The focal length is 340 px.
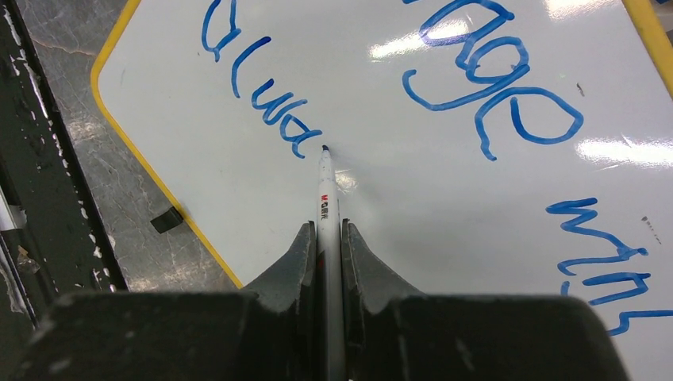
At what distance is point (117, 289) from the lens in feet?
0.910

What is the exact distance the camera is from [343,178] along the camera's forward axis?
0.192 m

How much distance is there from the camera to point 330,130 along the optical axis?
0.183m

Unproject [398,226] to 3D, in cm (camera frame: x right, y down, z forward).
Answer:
(3.6, 1.9, 19.2)

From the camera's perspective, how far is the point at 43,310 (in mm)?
267

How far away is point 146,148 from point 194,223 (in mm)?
64

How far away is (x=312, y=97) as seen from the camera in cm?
17.9

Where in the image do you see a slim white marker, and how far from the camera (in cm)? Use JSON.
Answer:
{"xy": [326, 190], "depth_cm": 15.6}

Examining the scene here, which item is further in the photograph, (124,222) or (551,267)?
(124,222)

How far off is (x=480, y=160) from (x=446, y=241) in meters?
0.049

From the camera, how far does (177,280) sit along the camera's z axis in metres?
0.286

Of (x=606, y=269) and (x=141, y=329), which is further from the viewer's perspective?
(x=606, y=269)

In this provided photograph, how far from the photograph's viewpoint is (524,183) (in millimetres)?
157

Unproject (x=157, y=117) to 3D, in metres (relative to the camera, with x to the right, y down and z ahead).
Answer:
(-0.118, -0.049, 0.226)

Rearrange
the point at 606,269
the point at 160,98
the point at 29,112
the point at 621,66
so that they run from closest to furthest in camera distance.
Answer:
the point at 621,66
the point at 606,269
the point at 160,98
the point at 29,112

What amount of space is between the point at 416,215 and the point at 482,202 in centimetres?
3.4

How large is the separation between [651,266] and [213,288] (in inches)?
11.26

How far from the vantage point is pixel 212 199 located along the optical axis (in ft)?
0.785

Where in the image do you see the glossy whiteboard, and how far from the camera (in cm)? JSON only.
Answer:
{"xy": [381, 214], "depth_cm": 19.3}
